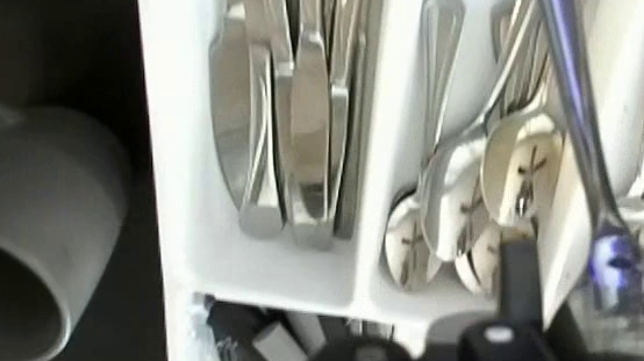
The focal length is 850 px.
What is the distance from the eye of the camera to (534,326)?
129mm

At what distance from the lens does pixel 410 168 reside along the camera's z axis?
0.42 m

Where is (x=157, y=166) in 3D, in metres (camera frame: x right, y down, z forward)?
(-0.071, -0.006, 0.401)

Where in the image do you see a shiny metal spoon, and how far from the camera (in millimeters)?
(566,55), 156 millimeters

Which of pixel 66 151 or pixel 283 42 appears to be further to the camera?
pixel 66 151

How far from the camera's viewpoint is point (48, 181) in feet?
1.31

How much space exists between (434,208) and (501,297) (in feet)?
0.89

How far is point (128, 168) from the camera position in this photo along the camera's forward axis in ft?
1.50

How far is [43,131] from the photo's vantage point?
42.2 cm

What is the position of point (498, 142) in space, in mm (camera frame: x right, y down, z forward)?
(80, -18, 382)

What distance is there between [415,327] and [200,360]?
0.440 feet

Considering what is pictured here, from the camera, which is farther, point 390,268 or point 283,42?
point 390,268

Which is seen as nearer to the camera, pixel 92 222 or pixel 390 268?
pixel 92 222

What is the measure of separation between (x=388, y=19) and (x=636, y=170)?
5.54 inches

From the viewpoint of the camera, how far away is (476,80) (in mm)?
382

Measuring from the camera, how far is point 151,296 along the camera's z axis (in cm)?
52.4

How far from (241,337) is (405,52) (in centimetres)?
19.2

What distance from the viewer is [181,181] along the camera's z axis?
417 millimetres
